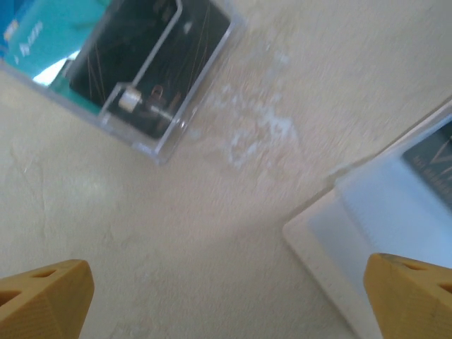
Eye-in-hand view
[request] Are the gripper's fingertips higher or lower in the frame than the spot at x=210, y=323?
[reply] higher
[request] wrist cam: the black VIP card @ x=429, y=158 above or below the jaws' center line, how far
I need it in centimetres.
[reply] up by 1.9 cm
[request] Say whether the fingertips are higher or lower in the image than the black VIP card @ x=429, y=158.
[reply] lower
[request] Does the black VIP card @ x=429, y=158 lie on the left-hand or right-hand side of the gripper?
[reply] right
